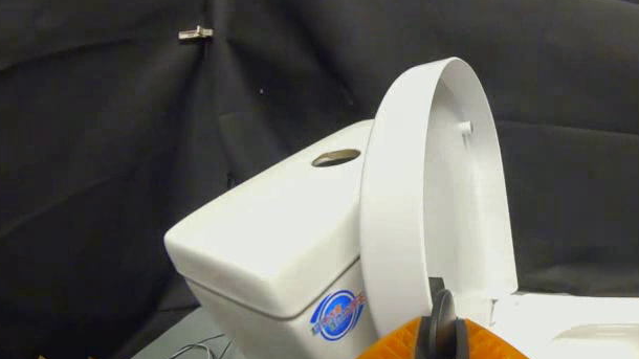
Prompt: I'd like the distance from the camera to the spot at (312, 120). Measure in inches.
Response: Roughly 34.1 inches from the viewpoint.

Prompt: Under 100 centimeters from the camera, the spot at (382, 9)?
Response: Yes.

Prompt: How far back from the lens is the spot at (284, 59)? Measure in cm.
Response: It's about 83.4 centimeters away.

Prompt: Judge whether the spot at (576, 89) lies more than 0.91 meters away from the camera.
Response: No.

